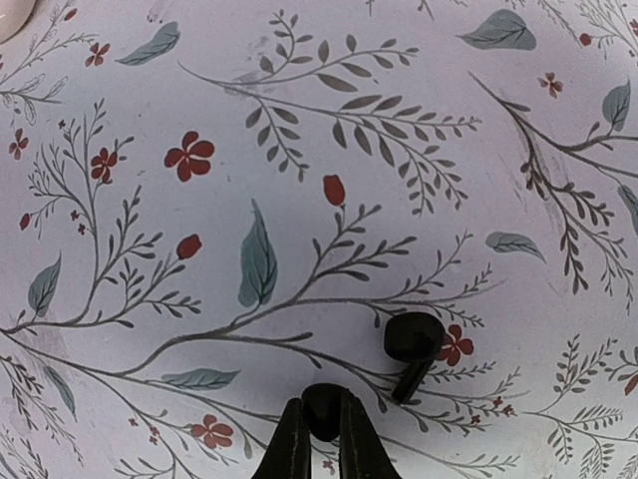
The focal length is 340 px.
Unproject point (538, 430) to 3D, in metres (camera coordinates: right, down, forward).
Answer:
(0.086, 0.075, 0.099)

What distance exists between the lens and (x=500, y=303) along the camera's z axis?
3.92 inches

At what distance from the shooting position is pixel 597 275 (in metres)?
0.10

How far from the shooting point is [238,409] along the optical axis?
103 millimetres

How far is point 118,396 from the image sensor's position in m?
0.10

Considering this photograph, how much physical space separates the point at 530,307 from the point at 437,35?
9.9 cm

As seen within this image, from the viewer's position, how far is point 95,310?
0.10 metres

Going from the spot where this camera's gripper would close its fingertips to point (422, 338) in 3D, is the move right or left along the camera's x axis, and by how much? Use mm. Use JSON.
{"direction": "right", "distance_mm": 28}

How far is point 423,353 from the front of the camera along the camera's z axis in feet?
0.31

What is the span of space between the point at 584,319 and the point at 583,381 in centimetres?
2.7

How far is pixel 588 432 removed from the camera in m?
0.10

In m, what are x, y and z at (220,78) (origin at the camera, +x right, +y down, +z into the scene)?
(-0.033, -0.053, 0.102)

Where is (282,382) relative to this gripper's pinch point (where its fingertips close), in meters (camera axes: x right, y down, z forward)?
(-0.013, -0.006, 0.009)

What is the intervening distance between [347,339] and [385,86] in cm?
8.1

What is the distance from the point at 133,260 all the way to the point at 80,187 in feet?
0.12

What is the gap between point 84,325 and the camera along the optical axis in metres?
0.10

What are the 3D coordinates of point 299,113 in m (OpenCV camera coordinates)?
(-0.006, -0.039, 0.101)

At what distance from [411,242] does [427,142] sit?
0.03 meters

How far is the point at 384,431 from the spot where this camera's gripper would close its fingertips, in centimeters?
2.6

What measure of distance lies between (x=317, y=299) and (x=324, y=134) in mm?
50

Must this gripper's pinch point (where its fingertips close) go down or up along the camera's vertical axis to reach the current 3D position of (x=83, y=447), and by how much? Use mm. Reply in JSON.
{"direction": "down", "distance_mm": 41}

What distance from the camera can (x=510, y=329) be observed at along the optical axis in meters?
0.10
